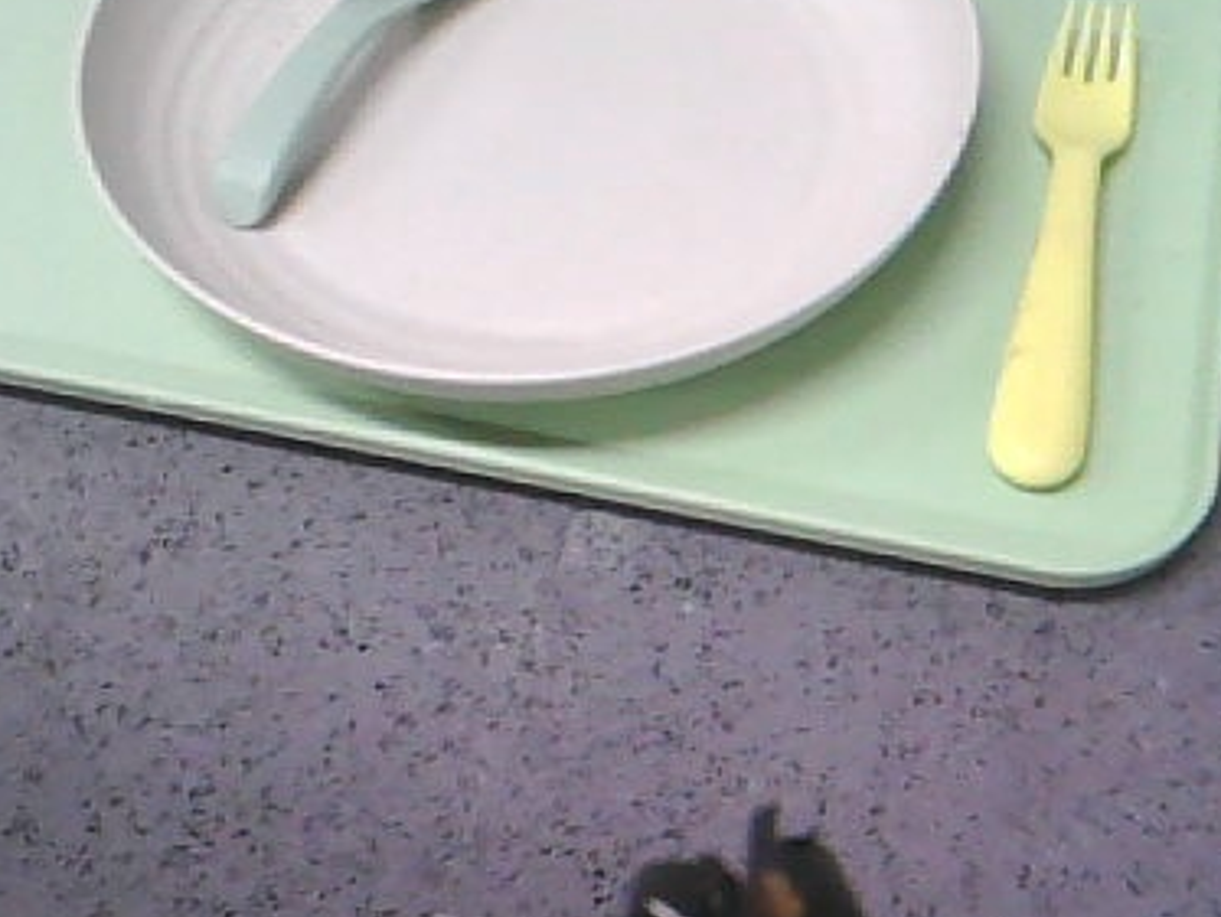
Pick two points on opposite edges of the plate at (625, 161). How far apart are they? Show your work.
True size: about 21.6 cm
Edge pixels: (79, 96), (974, 96)
Size in the image = 974 - 79 = 895 px
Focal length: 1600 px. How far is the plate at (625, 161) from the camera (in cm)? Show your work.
Depth = focal length * true size / size in the image = 1600 * 21.6 / 895 = 38.6 cm
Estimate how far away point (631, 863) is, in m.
0.319
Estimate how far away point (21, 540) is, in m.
0.358
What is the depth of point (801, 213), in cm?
40.5
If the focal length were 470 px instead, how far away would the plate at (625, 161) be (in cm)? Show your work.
Depth = focal length * true size / size in the image = 470 * 21.6 / 895 = 11.3 cm
